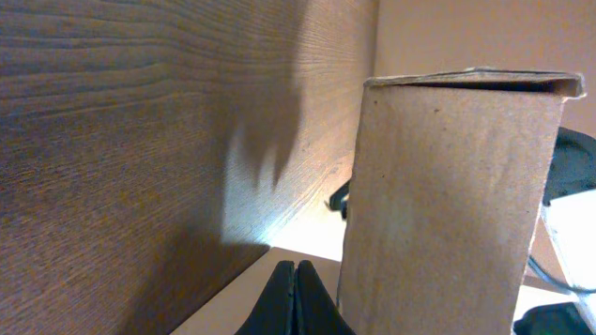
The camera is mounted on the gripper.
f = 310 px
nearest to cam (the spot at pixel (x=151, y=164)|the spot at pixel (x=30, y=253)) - the spot at pixel (x=30, y=253)
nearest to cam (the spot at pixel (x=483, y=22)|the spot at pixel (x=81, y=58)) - the spot at pixel (x=81, y=58)
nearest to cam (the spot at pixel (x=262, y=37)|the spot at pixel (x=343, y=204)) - the spot at pixel (x=262, y=37)
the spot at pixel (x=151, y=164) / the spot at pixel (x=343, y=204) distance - 19.9 cm
